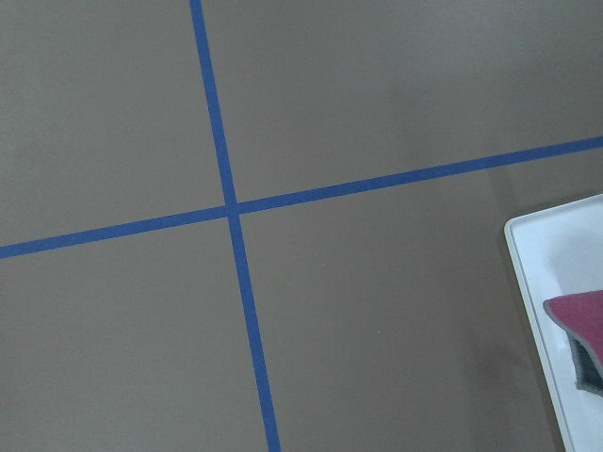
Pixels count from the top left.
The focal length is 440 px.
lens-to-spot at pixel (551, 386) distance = 37.2 cm.
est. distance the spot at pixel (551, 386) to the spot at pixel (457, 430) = 8.9 cm.
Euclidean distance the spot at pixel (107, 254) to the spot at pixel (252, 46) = 21.7 cm.
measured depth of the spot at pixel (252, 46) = 38.4 cm.
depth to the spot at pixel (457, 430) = 36.8 cm.
